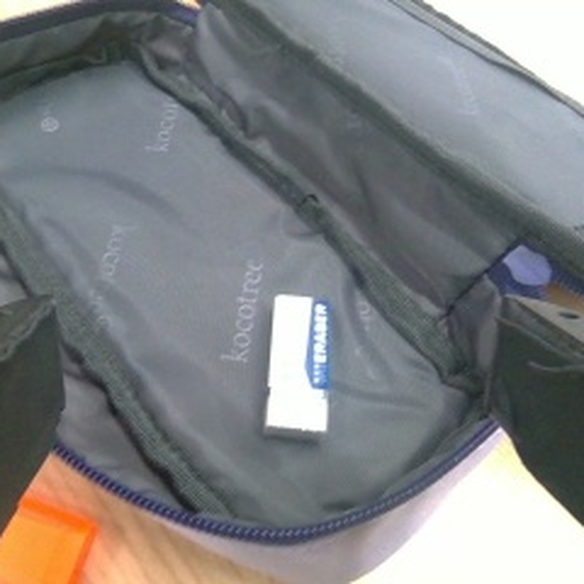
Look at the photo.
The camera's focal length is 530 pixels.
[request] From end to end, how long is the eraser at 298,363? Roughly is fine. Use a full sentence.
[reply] Tip to tip, the eraser at 298,363 measures about 4 cm.
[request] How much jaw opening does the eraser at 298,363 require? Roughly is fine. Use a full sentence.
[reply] Width-wise, the eraser at 298,363 comes in at 2 cm.
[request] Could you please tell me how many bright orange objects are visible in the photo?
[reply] There is one bright orange object visible.
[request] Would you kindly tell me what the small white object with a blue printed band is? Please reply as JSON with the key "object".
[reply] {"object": "eraser"}
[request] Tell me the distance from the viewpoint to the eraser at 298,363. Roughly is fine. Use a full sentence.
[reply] Along the camera's viewing axis, the eraser at 298,363 is 16 cm out.
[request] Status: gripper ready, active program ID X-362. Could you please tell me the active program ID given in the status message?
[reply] The active program ID is X-362.
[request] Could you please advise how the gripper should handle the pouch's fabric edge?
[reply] Pinch the edge gently and avoid snagging the zip or pulling hard on the fabric.
